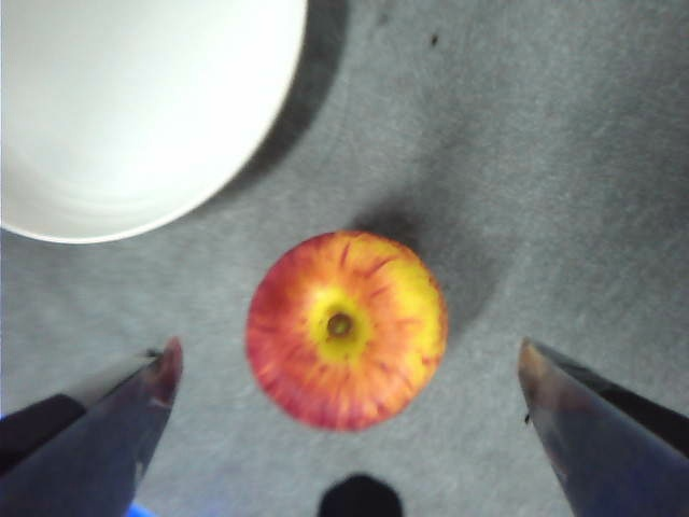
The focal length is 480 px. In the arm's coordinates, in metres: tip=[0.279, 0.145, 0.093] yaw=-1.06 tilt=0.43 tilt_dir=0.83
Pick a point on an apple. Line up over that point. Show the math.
Apple: pixel (345, 329)
Where the gripper would land: (361, 341)
Offset right in the image ≈ -0.005 m
Offset up in the image ≈ 0.003 m
Image right, in the arm's axes = (cos(yaw), sin(yaw)) = (cos(-1.06), sin(-1.06)) = (0.489, -0.872)
Image up, in the arm's axes = (-sin(yaw), cos(yaw)) = (0.872, 0.489)
Move = offset right * image right + offset up * image up = -0.005 * (0.489, -0.872) + 0.003 * (0.872, 0.489) = (0.000, 0.006) m
Target = tip + move = (0.279, 0.145) + (0.000, 0.006) = (0.279, 0.151) m
Length of the move = sqrt(0.000^2 + 0.006^2) = 0.006 m
Already lined up (within 0.02 m)? 0.006 < 0.02, so yes
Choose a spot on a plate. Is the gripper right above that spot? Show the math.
Plate: pixel (139, 109)
Where the gripper would land: (361, 341)
Offset right in the image ≈ -0.114 m
Offset up in the image ≈ 0.098 m
Image right, in the arm's axes = (cos(yaw), sin(yaw)) = (cos(-1.06), sin(-1.06)) = (0.489, -0.872)
Image up, in the arm's axes = (-sin(yaw), cos(yaw)) = (0.872, 0.489)
Move = offset right * image right + offset up * image up = -0.114 * (0.489, -0.872) + 0.098 * (0.872, 0.489) = (0.030, 0.147) m
Target = tip + move = (0.279, 0.145) + (0.030, 0.147) = (0.309, 0.292) m
Length of the move = sqrt(0.030^2 + 0.147^2) = 0.150 m
Lined up (within 0.02 m)? 0.150 >= 0.02, so no
